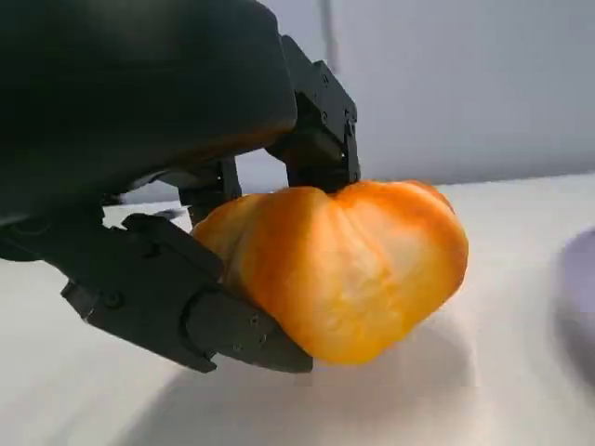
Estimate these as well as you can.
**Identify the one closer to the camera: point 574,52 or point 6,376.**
point 6,376

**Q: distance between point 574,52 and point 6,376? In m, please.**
approximately 0.53 m

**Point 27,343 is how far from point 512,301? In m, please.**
approximately 0.32 m

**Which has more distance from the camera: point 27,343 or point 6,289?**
point 6,289

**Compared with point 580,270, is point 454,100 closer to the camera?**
nope

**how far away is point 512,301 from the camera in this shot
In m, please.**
approximately 0.21 m

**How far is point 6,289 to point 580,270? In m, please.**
approximately 0.49 m

